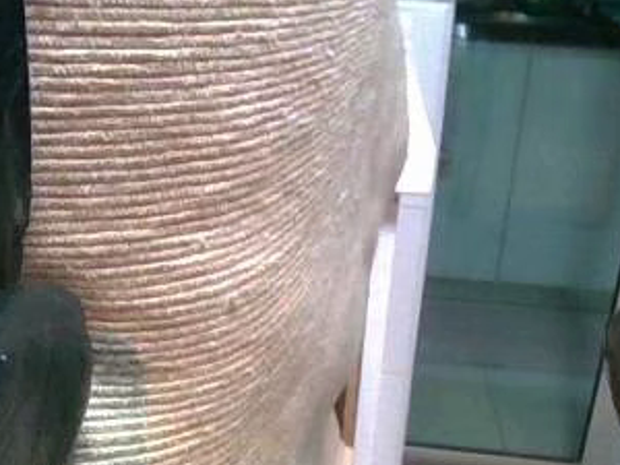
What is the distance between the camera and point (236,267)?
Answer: 12.9 cm.
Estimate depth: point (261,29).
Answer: 12.1 cm.
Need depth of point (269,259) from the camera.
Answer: 13.7 cm.
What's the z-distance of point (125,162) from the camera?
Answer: 10.9 cm.
